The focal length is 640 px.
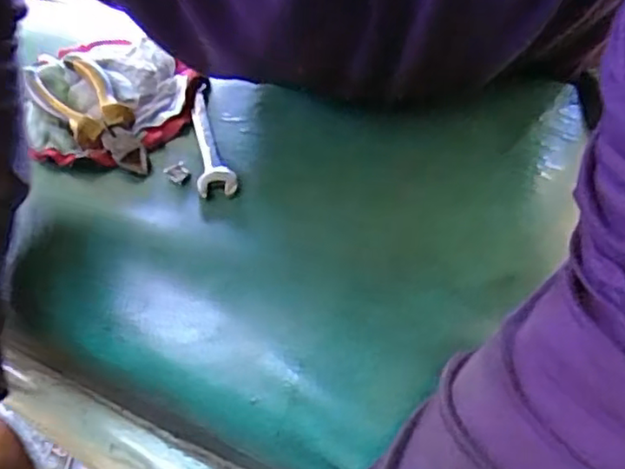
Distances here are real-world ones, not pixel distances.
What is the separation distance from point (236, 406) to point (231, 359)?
24 mm

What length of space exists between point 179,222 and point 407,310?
0.15 m

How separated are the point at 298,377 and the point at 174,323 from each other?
0.08 m

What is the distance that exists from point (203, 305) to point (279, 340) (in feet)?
0.16

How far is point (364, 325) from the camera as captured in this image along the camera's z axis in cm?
33.2

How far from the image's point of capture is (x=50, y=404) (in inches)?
15.39

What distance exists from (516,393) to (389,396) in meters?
0.08

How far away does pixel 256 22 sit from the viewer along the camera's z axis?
289 millimetres

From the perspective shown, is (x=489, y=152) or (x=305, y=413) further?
(x=489, y=152)

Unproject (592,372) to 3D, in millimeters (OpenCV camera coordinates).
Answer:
(99, 49, 230)

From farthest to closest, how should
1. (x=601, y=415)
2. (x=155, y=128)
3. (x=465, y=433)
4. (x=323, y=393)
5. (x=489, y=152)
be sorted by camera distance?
1. (x=155, y=128)
2. (x=489, y=152)
3. (x=323, y=393)
4. (x=465, y=433)
5. (x=601, y=415)

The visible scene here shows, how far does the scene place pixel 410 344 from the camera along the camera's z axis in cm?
32.4

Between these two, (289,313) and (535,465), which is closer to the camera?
(535,465)

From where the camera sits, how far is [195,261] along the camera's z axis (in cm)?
36.7

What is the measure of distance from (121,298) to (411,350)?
16.7cm

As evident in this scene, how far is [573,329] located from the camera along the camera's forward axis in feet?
0.80

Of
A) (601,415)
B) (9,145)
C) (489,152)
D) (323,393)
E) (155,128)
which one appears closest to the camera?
(601,415)

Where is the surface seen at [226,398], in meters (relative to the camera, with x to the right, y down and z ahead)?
(-0.044, 0.083, 0.324)

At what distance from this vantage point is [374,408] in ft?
1.02

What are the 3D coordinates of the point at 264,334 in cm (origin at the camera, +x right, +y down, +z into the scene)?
(-2.5, 5.2, 33.1)

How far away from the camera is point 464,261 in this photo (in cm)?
36.0

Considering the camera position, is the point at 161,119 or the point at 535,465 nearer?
the point at 535,465

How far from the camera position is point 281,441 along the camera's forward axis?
0.32 m
